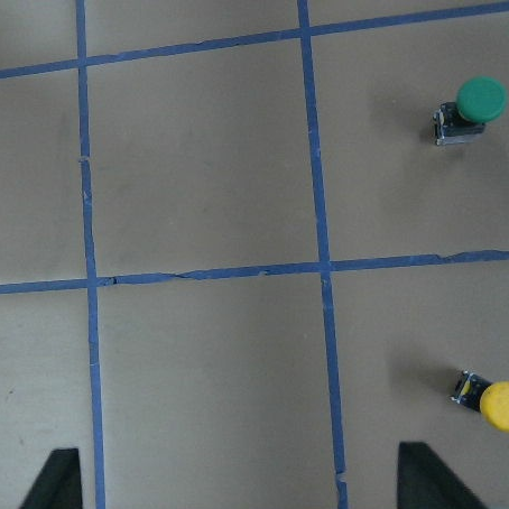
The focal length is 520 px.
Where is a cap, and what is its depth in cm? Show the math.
Location: (482, 98)
Endpoints: (482, 76), (482, 122)
Apparent size = 122 - 76 = 46 px
Actual size: about 3.7 cm
Distance = focal length * actual size / apparent size = 520 * 3.7 / 46 = 41.8 cm
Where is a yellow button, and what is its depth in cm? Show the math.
Location: (507, 404)
Endpoints: (506, 381), (506, 431)
Apparent size = 431 - 381 = 50 px
Actual size: about 3.8 cm
Distance = focal length * actual size / apparent size = 520 * 3.8 / 50 = 39.5 cm
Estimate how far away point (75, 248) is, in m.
0.551
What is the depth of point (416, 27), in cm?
50.9
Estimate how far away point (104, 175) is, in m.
0.551
